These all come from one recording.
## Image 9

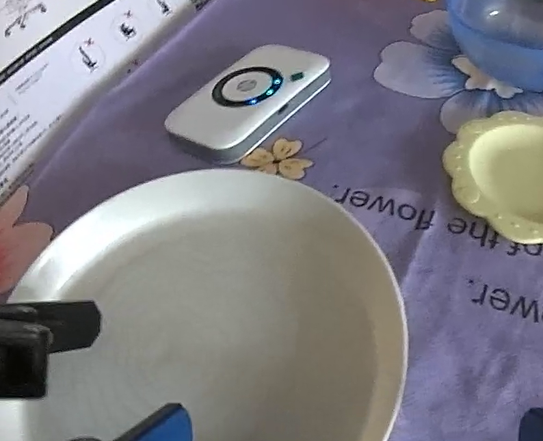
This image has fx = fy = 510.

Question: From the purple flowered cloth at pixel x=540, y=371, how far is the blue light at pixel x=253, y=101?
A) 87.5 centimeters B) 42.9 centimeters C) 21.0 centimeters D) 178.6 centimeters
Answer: C)

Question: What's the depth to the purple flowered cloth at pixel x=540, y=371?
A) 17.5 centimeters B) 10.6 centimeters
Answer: A)

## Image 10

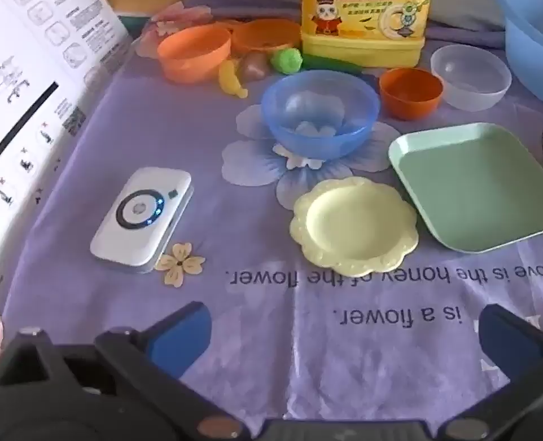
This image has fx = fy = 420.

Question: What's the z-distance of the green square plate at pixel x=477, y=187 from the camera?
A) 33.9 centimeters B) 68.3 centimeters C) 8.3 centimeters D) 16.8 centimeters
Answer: A)

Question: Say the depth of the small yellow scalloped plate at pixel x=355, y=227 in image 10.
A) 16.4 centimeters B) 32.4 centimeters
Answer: B)

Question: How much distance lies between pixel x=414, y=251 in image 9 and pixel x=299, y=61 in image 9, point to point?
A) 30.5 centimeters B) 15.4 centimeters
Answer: B)

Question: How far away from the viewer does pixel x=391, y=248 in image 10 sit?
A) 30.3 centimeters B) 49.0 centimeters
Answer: A)

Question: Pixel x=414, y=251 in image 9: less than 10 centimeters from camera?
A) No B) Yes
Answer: A)

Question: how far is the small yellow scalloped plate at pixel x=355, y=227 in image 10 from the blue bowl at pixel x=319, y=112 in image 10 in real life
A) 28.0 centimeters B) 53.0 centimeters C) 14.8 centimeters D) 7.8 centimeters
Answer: C)

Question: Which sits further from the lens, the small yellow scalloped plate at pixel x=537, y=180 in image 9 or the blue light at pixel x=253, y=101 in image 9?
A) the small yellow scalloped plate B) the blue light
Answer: B)

